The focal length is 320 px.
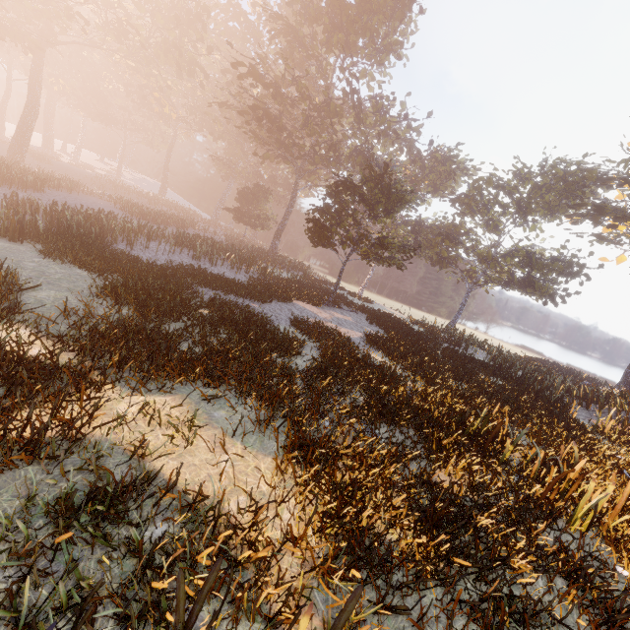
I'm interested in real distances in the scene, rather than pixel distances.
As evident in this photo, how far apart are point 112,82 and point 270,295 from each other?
56.3 metres

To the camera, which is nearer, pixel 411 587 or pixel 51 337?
pixel 411 587

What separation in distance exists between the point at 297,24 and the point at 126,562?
36.0 m

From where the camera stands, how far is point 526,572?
452 centimetres

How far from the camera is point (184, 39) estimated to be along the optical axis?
33281mm

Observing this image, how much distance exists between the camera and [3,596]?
96.8 inches

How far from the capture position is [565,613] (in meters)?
4.10

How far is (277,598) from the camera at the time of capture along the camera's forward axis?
10.2 ft

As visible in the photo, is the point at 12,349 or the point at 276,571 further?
the point at 12,349

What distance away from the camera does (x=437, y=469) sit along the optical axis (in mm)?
5984

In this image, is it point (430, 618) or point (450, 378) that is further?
point (450, 378)

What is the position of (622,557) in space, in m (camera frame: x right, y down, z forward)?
(5.04, 3.97, 5.16)

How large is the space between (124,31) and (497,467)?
42852 millimetres

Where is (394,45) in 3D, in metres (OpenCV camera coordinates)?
(7.00, -23.77, 27.81)

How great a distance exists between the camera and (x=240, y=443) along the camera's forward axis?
5051mm

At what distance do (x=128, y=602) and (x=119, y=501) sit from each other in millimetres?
1202

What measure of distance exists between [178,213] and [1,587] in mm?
49715

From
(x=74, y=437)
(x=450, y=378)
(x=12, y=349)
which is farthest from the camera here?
(x=450, y=378)

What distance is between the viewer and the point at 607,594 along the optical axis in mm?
4367

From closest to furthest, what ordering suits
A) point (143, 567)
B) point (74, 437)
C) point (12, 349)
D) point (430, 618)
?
point (143, 567) < point (430, 618) < point (74, 437) < point (12, 349)

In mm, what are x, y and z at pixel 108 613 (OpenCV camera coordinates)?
(-1684, 2440, 2572)

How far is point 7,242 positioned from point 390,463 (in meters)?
14.1

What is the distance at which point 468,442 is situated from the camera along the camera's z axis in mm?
7051
